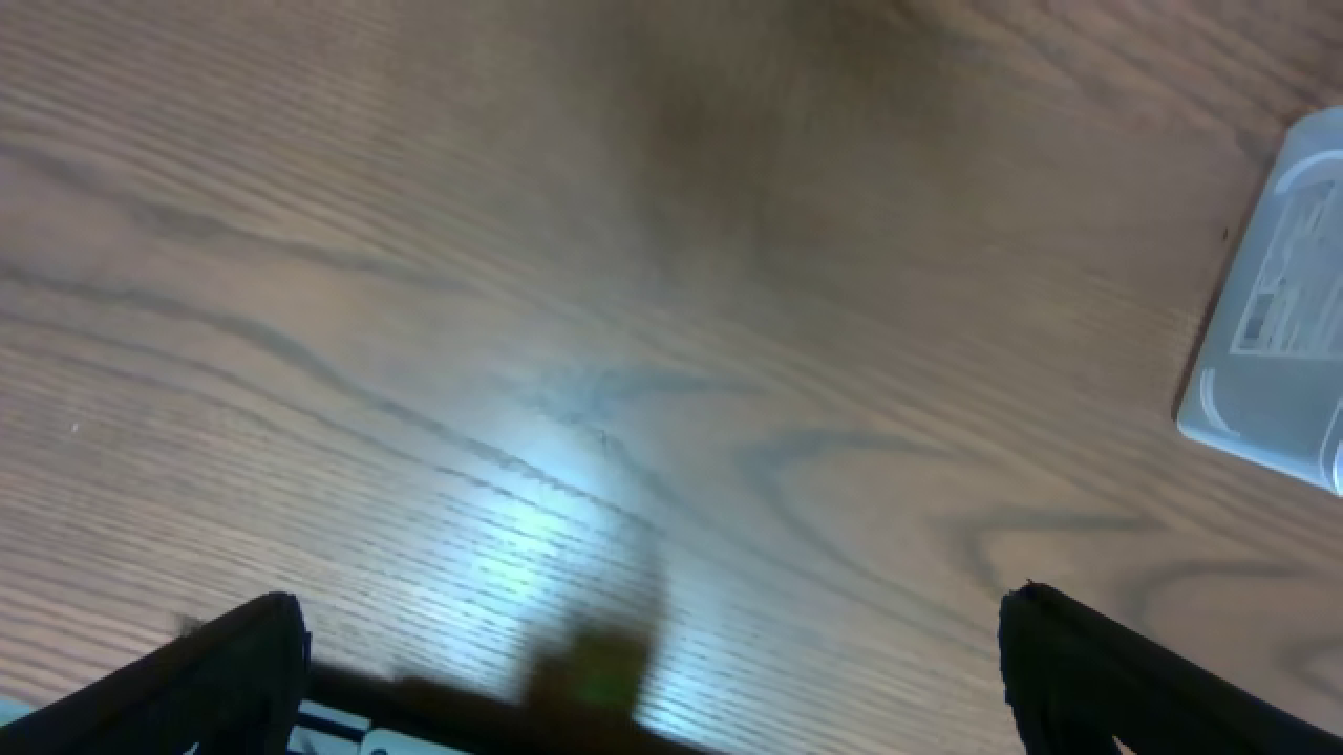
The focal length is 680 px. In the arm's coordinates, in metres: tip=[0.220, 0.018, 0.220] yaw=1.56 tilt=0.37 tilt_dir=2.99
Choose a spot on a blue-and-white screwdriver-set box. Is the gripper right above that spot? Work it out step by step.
Blue-and-white screwdriver-set box: pixel (1262, 407)
Where the gripper would land: (645, 405)
Error right in the image ≈ 0.258 m
Error up in the image ≈ 0.008 m
Image right, in the arm's axes = (cos(yaw), sin(yaw)) = (cos(1.56), sin(1.56)) = (0.011, 1.000)
Image up, in the arm's axes = (-sin(yaw), cos(yaw)) = (-1.000, 0.011)
Move = error right · image right + error up · image up = 0.258 · (0.011, 1.000) + 0.008 · (-1.000, 0.011) = (-0.005, 0.258) m
Goal = tip + move = (0.220, 0.018) + (-0.005, 0.258) = (0.215, 0.276) m
Length of the move = √((-0.005)² + 0.258²) = 0.258 m
Lined up (within 0.02 m)? 0.258 ≥ 0.02, so no
